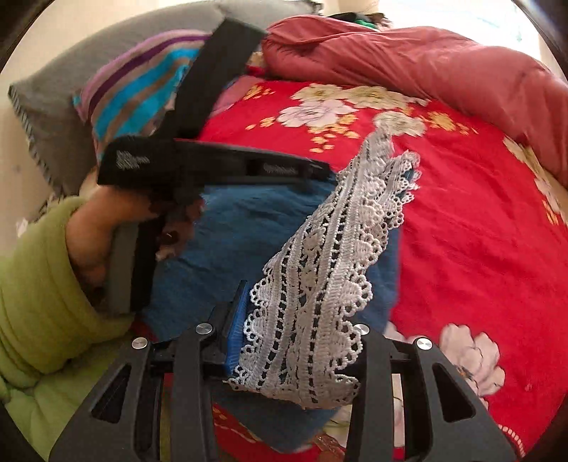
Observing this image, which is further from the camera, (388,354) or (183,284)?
(183,284)

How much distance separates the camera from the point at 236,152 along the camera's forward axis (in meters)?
0.10

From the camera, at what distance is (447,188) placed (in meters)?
0.21

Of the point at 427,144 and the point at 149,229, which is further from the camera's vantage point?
the point at 427,144

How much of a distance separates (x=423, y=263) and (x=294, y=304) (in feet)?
0.44

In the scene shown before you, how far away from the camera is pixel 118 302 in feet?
0.36

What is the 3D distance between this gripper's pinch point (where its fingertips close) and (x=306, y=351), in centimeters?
5.7

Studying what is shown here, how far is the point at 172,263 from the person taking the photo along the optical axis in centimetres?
18.9

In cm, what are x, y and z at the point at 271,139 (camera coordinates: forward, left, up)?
(34.9, 1.8, 16.3)

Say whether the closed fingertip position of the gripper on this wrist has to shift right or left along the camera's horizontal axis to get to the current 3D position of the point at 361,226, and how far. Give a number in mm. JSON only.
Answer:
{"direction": "right", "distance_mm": 33}

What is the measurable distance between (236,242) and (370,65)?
597 mm

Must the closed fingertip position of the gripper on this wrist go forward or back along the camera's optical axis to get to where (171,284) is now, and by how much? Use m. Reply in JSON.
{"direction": "forward", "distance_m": 0.045}

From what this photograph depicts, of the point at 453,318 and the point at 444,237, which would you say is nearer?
the point at 453,318

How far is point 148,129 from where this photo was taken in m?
0.46

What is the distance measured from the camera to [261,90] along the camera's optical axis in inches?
23.22

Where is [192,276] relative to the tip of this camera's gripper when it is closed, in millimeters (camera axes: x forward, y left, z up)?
(49, 80, -1)

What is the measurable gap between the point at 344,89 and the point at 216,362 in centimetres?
64.7

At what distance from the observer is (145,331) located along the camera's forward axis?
0.14 m

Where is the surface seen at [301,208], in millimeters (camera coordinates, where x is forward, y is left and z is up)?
(211, -19, 25)

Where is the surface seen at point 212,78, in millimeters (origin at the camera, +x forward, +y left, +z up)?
(80, 33, 74)

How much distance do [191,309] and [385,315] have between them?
0.481ft

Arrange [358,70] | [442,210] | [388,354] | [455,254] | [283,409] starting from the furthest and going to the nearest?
[358,70] → [442,210] → [455,254] → [283,409] → [388,354]

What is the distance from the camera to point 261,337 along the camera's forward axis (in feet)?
0.30

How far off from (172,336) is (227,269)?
0.07 meters

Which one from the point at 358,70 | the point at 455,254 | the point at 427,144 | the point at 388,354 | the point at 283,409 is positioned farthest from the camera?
the point at 358,70

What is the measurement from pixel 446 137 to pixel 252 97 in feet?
1.79

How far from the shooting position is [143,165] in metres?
0.08
